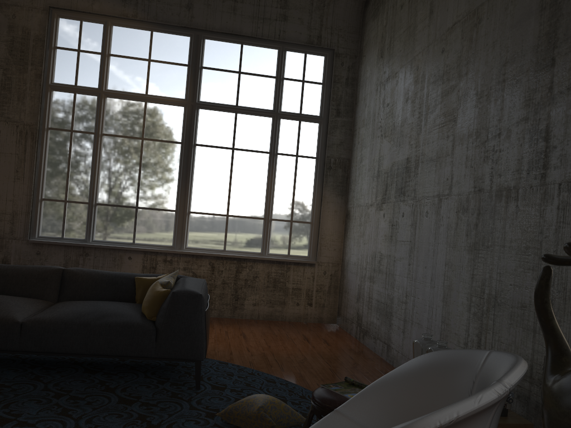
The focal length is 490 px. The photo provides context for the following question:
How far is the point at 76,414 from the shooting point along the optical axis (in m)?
3.44

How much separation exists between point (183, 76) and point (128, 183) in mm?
1827

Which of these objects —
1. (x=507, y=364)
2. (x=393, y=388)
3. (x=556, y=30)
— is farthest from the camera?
(x=556, y=30)

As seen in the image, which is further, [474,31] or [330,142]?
[330,142]

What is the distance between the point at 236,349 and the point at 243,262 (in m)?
2.14

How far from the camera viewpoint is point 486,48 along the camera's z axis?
4.15 metres

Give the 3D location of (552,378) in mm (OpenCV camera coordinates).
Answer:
(1235, 685, 2283)

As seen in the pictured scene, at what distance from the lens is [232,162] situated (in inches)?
301

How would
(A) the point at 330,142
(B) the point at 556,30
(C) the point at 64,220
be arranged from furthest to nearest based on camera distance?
(A) the point at 330,142, (C) the point at 64,220, (B) the point at 556,30

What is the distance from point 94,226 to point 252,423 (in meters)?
4.91

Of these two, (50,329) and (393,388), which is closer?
(393,388)

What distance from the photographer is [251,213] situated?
770 cm

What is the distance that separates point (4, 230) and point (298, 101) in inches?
187

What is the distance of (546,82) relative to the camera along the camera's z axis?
11.0 feet

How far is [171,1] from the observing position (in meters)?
7.40

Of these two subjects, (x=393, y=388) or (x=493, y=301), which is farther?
(x=493, y=301)

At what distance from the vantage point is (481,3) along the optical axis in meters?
4.30

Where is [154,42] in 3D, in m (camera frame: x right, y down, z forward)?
(-1.97, -2.82, 7.43)

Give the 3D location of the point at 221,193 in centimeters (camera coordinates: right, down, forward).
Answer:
(-98, -57, 762)

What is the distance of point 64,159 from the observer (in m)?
7.24

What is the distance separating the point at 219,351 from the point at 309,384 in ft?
4.35

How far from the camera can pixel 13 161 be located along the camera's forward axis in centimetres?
706

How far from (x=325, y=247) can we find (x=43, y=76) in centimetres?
487
